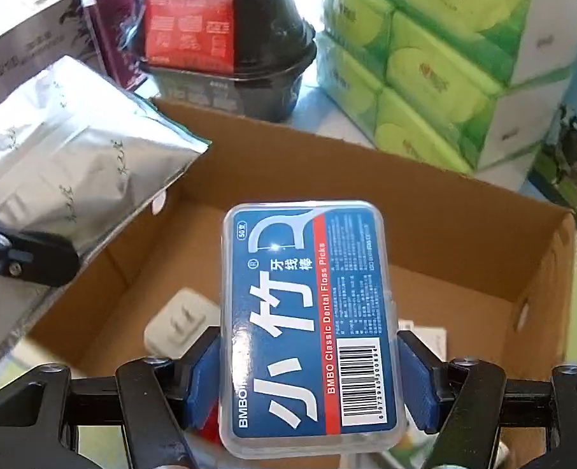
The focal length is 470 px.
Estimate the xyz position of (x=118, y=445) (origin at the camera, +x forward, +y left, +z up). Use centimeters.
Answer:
(31.9, 12.9, -15.8)

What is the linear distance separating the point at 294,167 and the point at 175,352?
161 millimetres

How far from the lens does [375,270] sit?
12.5 cm

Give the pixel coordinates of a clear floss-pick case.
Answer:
[311, 327]

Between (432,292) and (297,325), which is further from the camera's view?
(432,292)

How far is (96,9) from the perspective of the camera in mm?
450

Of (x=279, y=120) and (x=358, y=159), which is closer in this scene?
(x=358, y=159)

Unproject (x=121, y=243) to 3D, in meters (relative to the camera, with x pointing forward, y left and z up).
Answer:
(0.378, 0.138, -0.008)

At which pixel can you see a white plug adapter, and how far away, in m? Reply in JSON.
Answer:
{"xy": [181, 320], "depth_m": 0.341}

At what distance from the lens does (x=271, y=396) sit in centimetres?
11.1

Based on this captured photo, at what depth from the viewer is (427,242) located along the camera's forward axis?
0.36m

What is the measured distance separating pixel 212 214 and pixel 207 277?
0.214ft

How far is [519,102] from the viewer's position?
307 mm

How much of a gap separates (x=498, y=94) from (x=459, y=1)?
7.0 cm

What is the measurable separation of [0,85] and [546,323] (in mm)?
508

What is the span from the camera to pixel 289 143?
0.34 metres

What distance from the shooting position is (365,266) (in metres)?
0.13

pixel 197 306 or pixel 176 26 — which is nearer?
pixel 197 306

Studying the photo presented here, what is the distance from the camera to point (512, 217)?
299 mm
